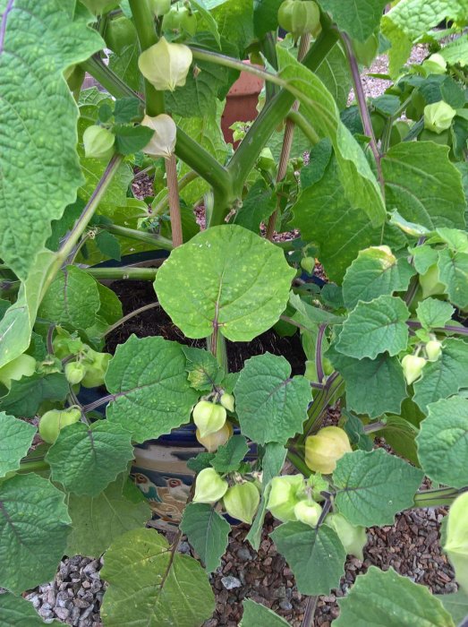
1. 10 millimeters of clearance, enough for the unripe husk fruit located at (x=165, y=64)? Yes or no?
No.
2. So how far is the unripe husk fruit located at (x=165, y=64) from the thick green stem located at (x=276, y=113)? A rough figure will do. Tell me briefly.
Roughly 121 millimeters in a straight line.
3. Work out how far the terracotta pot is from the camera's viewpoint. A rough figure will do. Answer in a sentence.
I'd say 1429 millimeters.
